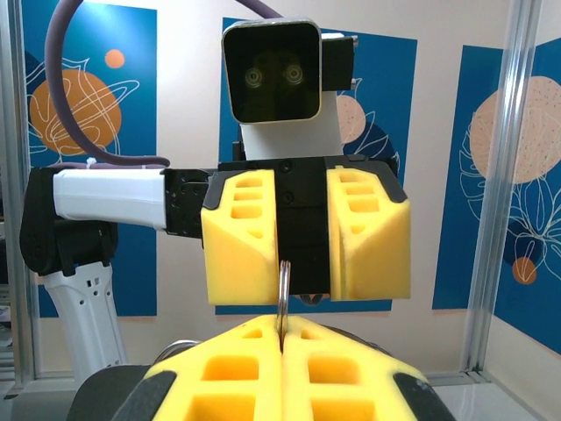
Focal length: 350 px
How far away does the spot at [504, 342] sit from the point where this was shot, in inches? 31.3 inches.
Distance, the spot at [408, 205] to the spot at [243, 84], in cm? 8.9 centimeters.
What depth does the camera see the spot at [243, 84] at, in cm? 15.3 centimeters.
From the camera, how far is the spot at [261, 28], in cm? 14.0 centimeters.
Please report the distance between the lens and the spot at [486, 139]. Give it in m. 0.787 meters.
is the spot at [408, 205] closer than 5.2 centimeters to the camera No.
